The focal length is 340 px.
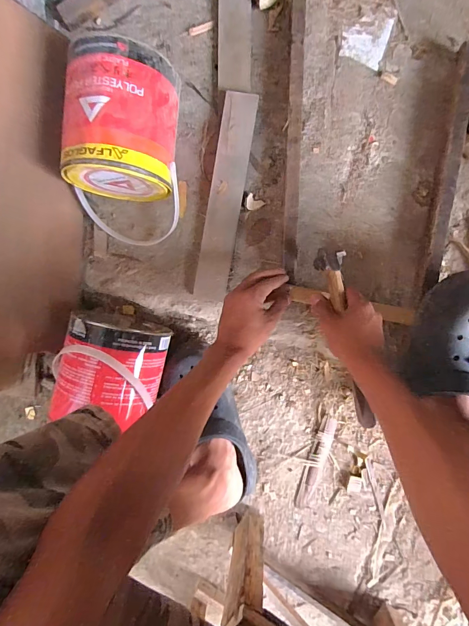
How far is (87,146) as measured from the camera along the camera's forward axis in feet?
1.376

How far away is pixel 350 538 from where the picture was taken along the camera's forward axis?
604mm

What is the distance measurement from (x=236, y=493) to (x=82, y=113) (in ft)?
1.884

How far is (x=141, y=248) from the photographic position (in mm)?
562

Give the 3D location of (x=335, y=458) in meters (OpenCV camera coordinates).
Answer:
(0.176, 0.255, 0.596)

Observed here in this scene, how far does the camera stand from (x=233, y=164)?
0.549m

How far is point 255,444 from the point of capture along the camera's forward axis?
60.7 cm

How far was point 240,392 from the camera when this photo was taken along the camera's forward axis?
0.607 meters

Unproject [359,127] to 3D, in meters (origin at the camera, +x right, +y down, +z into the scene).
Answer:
(0.201, -0.298, 0.548)

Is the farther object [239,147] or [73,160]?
[239,147]

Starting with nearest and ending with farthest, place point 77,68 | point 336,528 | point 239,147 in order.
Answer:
point 77,68 → point 239,147 → point 336,528

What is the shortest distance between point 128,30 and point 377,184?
19.16 inches

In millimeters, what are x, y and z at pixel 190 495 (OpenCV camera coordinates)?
(-56, 233, 436)

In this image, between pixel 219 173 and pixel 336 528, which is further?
pixel 336 528

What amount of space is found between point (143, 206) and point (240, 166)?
6.87 inches

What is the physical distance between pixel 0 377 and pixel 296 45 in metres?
0.707

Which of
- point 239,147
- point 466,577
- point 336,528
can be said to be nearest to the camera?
point 466,577

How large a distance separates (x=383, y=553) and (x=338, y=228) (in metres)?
0.571

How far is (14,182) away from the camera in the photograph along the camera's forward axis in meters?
0.465

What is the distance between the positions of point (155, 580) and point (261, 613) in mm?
296

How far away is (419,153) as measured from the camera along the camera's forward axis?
53.9 centimetres

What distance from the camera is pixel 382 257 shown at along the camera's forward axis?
543 mm
